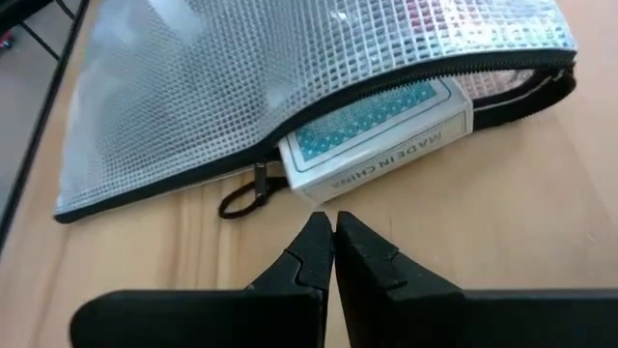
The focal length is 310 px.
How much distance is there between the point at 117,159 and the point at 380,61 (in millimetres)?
175

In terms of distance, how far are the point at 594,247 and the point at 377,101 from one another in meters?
0.08

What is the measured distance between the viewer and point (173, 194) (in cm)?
18.5

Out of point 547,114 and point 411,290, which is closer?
point 411,290

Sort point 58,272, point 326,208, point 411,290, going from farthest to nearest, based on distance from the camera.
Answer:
point 58,272, point 326,208, point 411,290

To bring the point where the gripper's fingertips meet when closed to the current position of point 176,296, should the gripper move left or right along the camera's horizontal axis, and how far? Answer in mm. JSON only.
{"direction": "left", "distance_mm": 25}

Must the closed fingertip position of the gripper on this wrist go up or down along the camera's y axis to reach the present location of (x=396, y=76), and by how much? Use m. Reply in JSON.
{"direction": "up", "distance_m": 0.050}

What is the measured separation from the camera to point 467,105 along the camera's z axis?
0.11 m

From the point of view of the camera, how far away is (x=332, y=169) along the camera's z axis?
11.9 cm

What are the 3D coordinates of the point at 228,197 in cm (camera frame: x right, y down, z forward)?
(-4.1, 1.2, 16.5)

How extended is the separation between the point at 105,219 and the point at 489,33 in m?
0.22

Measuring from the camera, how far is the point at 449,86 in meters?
0.11

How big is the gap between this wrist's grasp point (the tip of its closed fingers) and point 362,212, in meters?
0.03

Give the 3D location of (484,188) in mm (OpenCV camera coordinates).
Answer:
(67, 5, 117)

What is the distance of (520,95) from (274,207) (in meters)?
0.11

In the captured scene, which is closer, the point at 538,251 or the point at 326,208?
the point at 538,251

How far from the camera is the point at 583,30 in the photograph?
12.5cm

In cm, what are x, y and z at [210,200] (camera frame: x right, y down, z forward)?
(-5.2, 1.4, 17.1)

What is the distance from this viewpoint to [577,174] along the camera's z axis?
4.16 inches

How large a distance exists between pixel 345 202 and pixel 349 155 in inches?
1.10

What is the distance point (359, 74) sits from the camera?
105mm

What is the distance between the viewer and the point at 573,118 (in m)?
0.11

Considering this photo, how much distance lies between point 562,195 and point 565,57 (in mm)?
45

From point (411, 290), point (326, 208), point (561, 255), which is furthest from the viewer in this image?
point (326, 208)

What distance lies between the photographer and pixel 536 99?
114mm

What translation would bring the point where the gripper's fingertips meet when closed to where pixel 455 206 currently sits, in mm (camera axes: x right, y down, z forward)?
(47, -6, 10)
